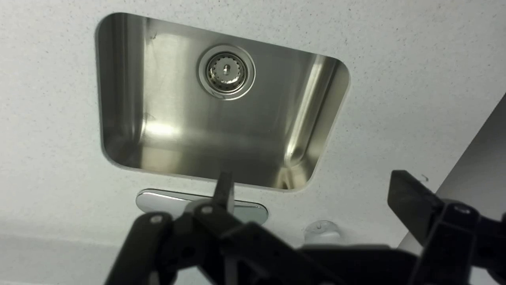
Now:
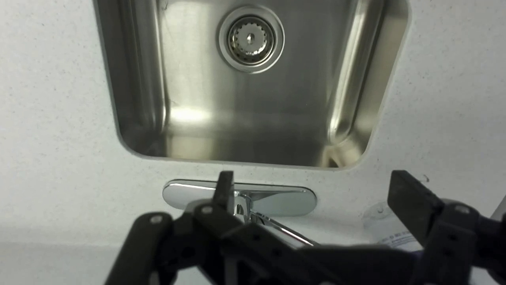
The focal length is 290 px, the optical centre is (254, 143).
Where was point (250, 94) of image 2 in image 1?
[222, 117]
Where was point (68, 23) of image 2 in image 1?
[70, 54]
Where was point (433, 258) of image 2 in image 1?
on the gripper
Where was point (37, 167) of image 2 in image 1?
[21, 167]
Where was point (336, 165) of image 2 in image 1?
[286, 187]
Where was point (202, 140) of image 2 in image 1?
[174, 153]
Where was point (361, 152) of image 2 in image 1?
[307, 179]
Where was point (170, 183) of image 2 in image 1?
[143, 192]
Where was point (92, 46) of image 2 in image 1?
[89, 74]
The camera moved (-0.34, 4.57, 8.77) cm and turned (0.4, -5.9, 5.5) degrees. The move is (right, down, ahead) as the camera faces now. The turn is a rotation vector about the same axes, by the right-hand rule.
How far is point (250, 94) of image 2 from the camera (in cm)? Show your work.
In image 1: (222, 117)
Lens distortion: small
Corrected for the turn = (222, 117) rotated by (-0.4, 5.9, -5.5) degrees = (250, 121)
Disparity in y = 121 - 94 = 27 px
Pixels from centre = 121 - 143 = -22 px
Depth = (focal length · move down - pixels from centre · move ahead) / disparity = (290 · 4.57 - (-22) · 8.77) / 27 = (1325.3 - (-192.94)) / 27 = 1518.24 / 27 = 56.2 cm
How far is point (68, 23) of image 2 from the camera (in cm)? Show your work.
In image 1: (70, 54)
Lens distortion: small
Corrected for the turn = (70, 54) rotated by (-0.4, 5.9, -5.5) degrees = (103, 77)
Disparity in y = 77 - 23 = 54 px
Pixels from centre = 77 - 143 = -66 px
Depth = (focal length · move down - pixels from centre · move ahead) / disparity = (290 · 4.57 - (-66) · 8.77) / 54 = (1325.3 - (-578.82)) / 54 = 1904.12 / 54 = 35.3 cm
